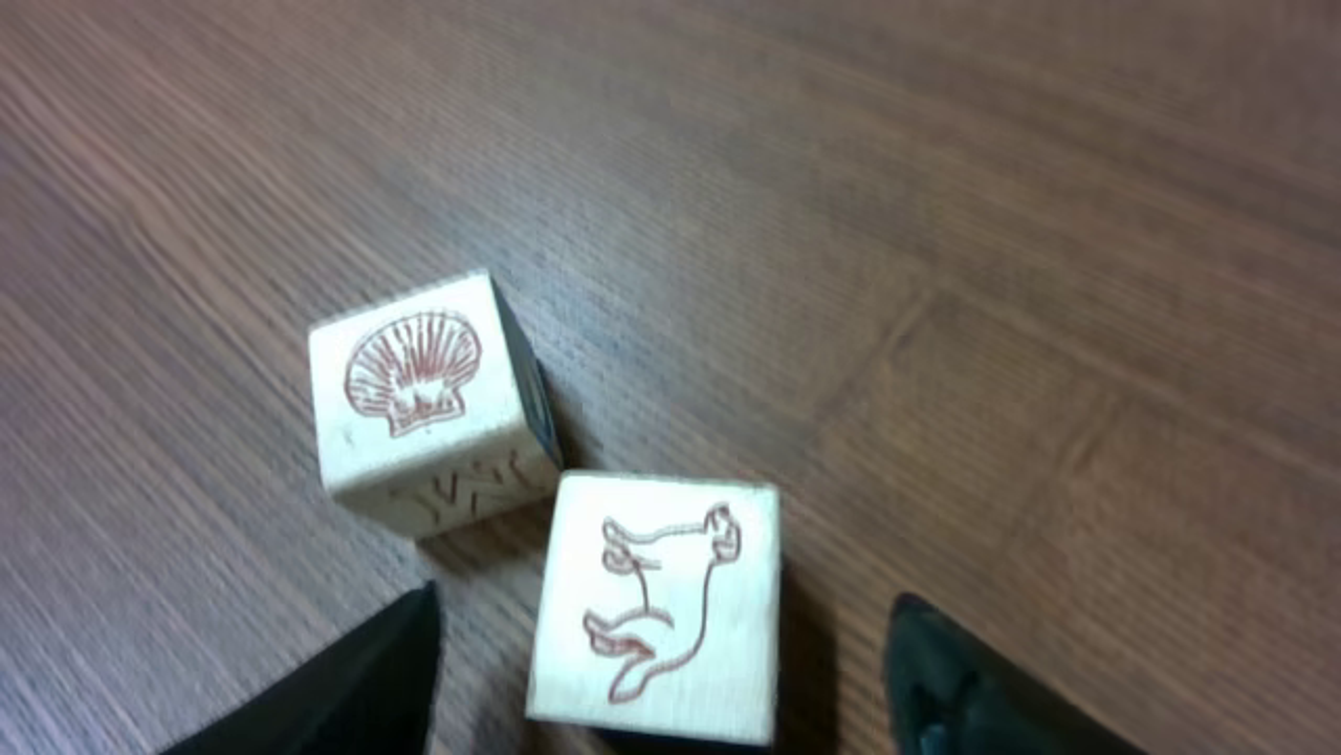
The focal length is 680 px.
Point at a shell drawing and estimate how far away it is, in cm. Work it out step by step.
Pixel: (415, 357)
Edge pixels: (346, 395), (480, 351)
Apparent size = sqrt((480 - 346)^2 + (395 - 351)^2) = 141 px
Real size: about 2.1 cm
Depth = focal length * real size / apparent size = 680 * 2.1 / 141 = 10.1 cm
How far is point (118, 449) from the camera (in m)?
0.14
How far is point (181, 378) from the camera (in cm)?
14.2
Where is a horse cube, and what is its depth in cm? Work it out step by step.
Pixel: (654, 661)
Edge pixels: (541, 599), (777, 616)
Apparent size = sqrt((777 - 541)^2 + (616 - 599)^2) = 237 px
Real size: about 2.9 cm
Depth = focal length * real size / apparent size = 680 * 2.9 / 237 = 8.3 cm
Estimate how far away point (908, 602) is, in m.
0.09
